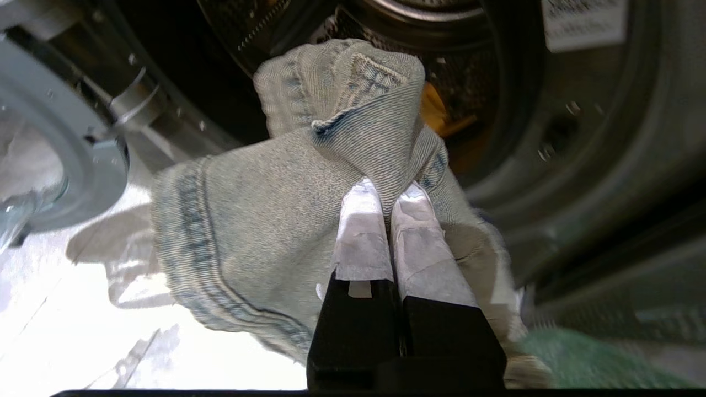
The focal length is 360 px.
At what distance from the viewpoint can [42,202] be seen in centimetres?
52.6

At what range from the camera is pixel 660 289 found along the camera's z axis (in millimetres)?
366

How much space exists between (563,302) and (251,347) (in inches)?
25.22

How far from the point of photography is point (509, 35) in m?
0.219

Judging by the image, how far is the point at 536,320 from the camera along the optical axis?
64.9 cm

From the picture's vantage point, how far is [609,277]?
0.399 meters

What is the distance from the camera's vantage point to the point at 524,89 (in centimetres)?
25.4

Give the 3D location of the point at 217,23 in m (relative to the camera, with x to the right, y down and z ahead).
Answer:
(-0.195, -0.250, 0.500)

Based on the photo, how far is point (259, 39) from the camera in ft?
2.253

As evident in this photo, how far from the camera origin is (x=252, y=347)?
2.646ft

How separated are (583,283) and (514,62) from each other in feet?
1.154

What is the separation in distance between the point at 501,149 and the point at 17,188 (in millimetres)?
613

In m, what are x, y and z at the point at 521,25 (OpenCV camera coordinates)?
(0.101, -0.105, 0.213)

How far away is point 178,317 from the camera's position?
2.807ft

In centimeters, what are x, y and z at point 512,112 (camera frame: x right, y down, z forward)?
(12.3, -6.8, 27.4)
